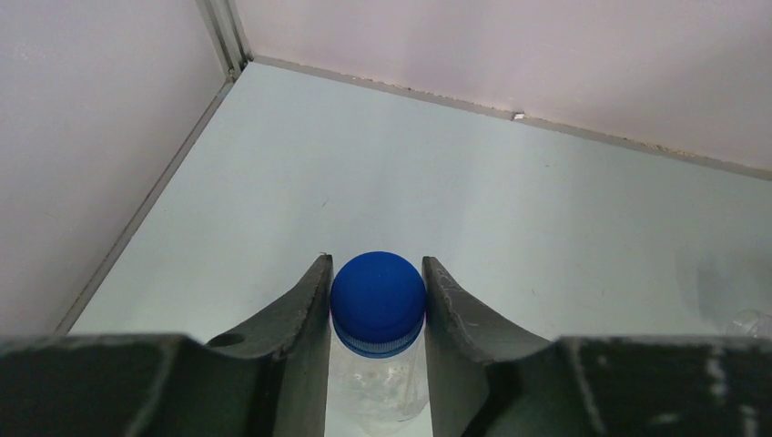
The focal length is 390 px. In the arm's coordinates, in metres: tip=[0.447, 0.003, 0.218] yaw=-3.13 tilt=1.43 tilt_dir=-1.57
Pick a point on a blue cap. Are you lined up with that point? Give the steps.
Blue cap: at (379, 290)
Where the gripper would land if lowered vertically: (374, 368)
Error right in the image ≈ -0.001 m
Error up in the image ≈ -0.019 m (as if seen from straight overhead; perspective puts the point's pixel above the landing spot)
Image right, in the arm's axes = (cos(yaw), sin(yaw)) = (cos(-3.13), sin(-3.13)) = (-1.000, -0.012)
Image up, in the arm's axes = (-sin(yaw), cos(yaw)) = (0.012, -1.000)
Move = error right × image right + error up × image up = -0.001 × (-1.000, -0.012) + (-0.019) × (0.012, -1.000) = (0.001, 0.019) m
Goal = tip + move = (0.447, 0.003) + (0.001, 0.019) = (0.448, 0.022) m
Distance to move = √(0.001² + 0.019²) = 0.019 m
Lined up (within 0.02 m)? 0.019 < 0.02, so yes
